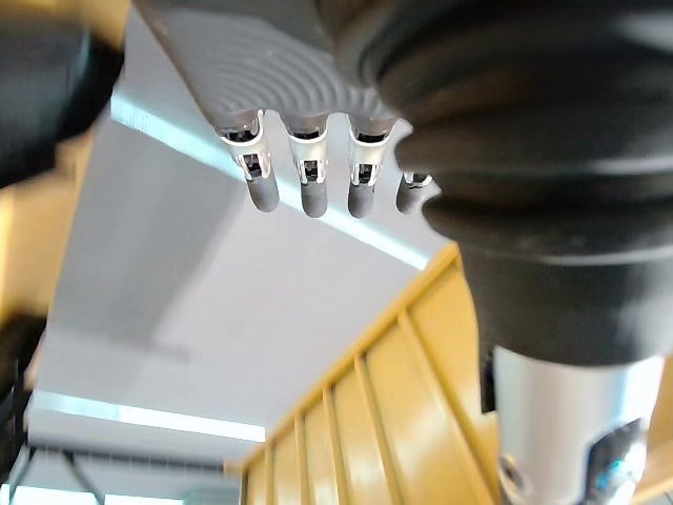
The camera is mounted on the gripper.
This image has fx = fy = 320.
Who's closer to the camera, the point at column 558, row 326 or the point at column 258, row 74?
the point at column 558, row 326
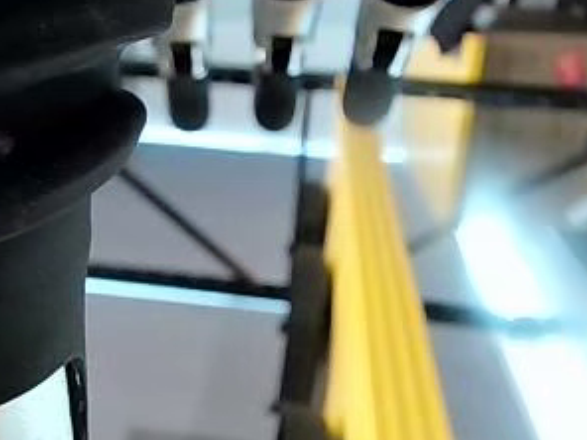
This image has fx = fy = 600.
Who's closer to the camera, the point at column 16, row 423 or the point at column 391, row 42?
the point at column 16, row 423
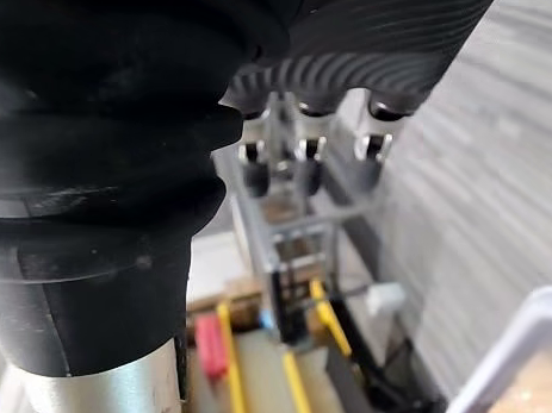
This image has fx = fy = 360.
Who's closer to the camera, the point at column 11, row 273 or the point at column 255, row 160?
the point at column 11, row 273
